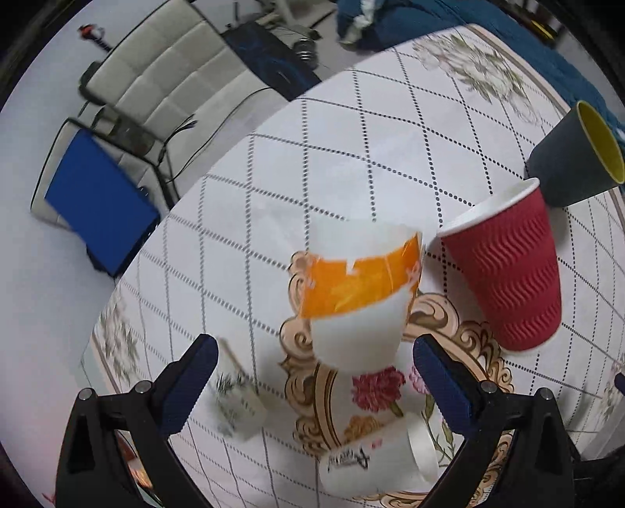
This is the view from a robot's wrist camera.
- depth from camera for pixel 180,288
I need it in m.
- ~0.232m
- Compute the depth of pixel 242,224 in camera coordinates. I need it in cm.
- ~21.7cm
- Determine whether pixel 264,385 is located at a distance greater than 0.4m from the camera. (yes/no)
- no
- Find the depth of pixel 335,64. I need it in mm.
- ~951mm
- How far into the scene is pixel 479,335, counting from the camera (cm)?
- ~16.3cm
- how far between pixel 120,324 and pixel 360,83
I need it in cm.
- ~44.4cm
